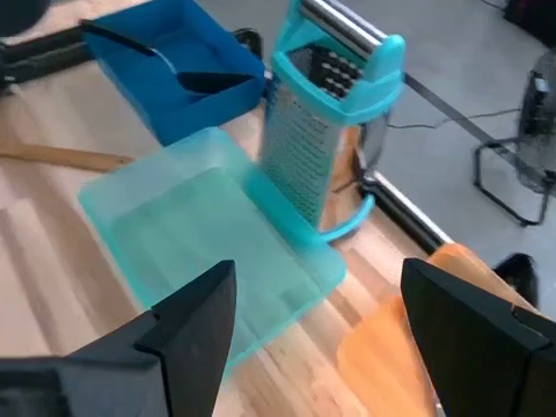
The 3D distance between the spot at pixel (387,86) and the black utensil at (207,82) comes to 312 millimetres.
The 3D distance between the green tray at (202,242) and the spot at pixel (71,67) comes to 403 millimetres.
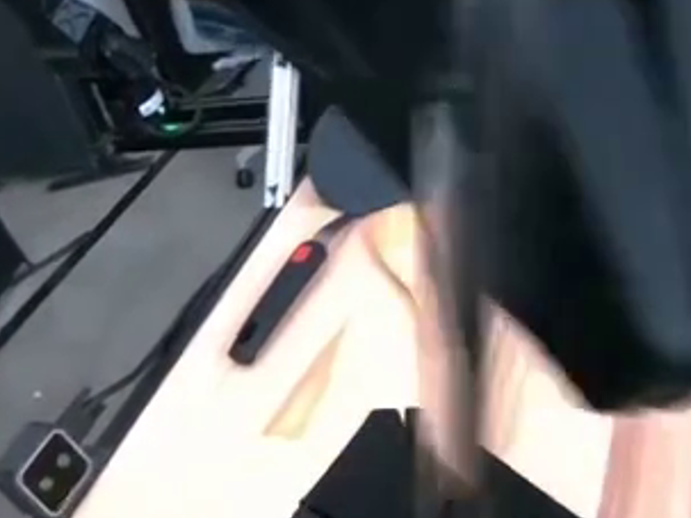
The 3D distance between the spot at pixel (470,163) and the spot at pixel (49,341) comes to 2192 millimetres.
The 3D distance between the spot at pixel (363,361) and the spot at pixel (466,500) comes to 435 millimetres.
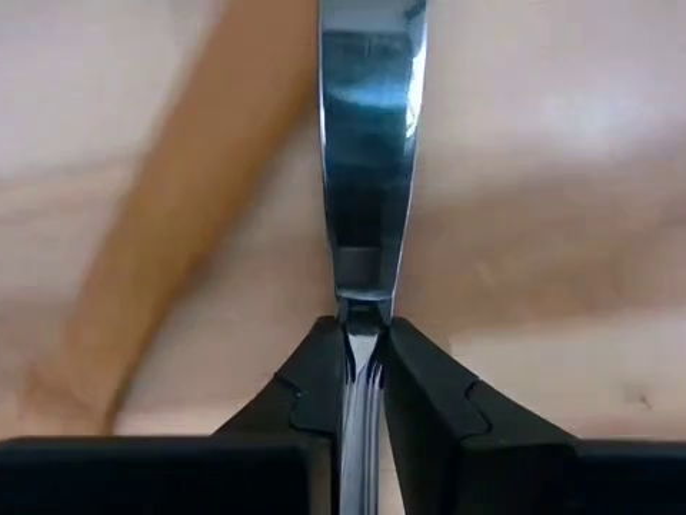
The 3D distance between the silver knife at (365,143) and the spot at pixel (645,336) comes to 82 millimetres.
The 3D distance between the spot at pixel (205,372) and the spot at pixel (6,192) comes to 64 millimetres.
